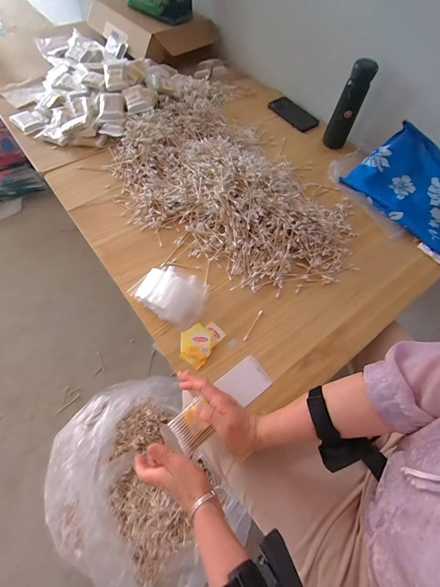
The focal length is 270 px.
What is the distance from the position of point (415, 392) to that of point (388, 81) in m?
0.525

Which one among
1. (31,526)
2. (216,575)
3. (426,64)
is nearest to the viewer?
(216,575)

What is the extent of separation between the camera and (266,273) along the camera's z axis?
1.767 ft

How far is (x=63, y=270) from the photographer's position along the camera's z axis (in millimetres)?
1097

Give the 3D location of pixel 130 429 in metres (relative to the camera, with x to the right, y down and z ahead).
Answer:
(-0.240, 0.367, 0.734)

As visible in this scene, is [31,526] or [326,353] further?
[31,526]

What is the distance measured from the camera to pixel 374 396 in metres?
0.311

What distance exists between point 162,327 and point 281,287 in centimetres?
24.0

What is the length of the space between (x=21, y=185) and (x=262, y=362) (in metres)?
1.274

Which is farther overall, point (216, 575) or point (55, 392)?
point (55, 392)

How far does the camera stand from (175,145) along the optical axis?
64.5cm

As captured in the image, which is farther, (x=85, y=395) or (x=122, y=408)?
(x=85, y=395)

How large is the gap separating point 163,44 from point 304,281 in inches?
31.27

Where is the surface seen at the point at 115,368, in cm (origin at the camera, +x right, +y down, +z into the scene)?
(-34.8, 25.0, 90.7)

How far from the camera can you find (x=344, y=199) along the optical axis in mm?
605

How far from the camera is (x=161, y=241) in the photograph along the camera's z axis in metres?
0.578

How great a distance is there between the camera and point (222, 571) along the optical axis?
0.297 meters

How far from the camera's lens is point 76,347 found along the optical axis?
932mm

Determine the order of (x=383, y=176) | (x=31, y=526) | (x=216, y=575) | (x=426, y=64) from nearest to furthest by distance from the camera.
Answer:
(x=216, y=575)
(x=426, y=64)
(x=383, y=176)
(x=31, y=526)

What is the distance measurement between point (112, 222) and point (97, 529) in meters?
0.673

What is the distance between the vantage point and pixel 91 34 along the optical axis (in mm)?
906

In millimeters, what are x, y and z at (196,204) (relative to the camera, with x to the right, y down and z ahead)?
(-50, -188, 580)

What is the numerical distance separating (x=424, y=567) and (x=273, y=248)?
455 millimetres
